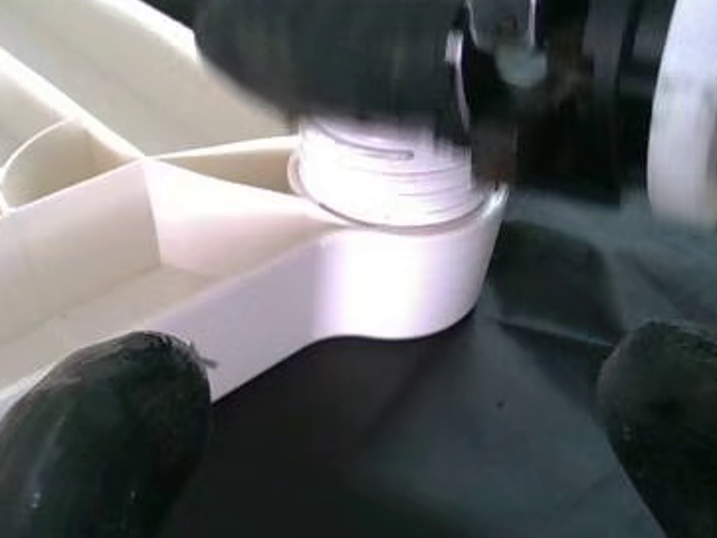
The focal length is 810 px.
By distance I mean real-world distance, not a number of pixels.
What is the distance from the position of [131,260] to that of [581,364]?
121 millimetres

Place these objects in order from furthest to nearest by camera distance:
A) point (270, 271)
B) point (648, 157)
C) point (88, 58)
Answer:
point (88, 58) > point (270, 271) > point (648, 157)

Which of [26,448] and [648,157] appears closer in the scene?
[26,448]

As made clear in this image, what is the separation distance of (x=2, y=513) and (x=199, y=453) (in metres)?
0.037

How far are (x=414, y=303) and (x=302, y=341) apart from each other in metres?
0.031

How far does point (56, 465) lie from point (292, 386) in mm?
137

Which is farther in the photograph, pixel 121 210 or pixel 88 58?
pixel 88 58

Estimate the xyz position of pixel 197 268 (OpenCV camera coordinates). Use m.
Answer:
(-0.042, 0.000, 0.210)

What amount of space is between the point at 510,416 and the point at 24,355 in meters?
0.121

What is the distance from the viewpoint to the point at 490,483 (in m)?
0.182

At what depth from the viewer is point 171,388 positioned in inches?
3.42

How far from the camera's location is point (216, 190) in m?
0.190

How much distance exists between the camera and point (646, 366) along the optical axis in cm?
8.9

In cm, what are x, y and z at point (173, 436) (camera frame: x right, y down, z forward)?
(-2.0, 1.8, 8.5)

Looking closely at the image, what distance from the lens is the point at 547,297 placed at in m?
0.228

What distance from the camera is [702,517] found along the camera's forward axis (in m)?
0.076

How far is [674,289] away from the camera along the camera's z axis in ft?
0.763

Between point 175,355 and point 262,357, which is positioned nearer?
point 175,355

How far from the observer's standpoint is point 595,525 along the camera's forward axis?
0.174 meters

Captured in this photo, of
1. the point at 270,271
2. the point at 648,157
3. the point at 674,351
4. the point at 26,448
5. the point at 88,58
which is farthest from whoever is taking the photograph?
the point at 88,58

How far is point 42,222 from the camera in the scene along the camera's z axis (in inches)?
7.31

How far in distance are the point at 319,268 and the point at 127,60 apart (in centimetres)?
12.5

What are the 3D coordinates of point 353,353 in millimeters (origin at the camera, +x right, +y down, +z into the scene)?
(-1, 22, 210)
